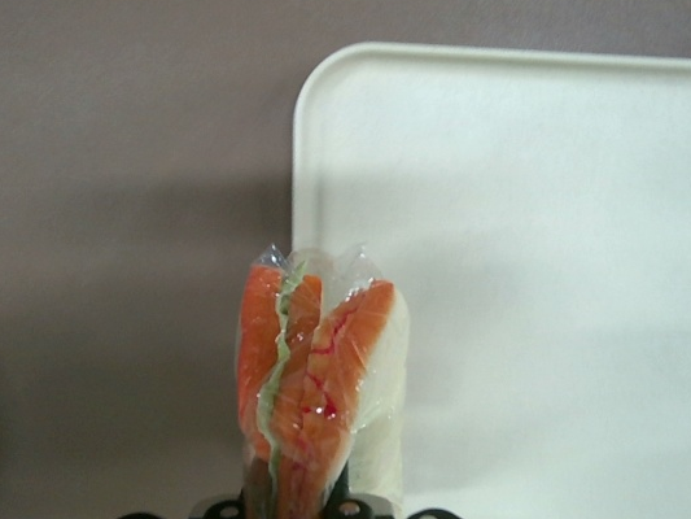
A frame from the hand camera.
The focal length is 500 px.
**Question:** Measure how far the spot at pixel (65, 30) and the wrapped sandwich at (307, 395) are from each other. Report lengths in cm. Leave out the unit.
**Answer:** 21

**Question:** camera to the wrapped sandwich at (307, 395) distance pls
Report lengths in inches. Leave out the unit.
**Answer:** 6

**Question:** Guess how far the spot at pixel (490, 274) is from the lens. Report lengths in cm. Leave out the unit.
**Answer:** 24

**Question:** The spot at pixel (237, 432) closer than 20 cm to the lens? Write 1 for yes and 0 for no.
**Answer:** 0

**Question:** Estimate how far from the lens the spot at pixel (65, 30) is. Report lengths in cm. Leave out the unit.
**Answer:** 24

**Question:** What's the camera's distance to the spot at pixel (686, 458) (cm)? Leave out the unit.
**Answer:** 26

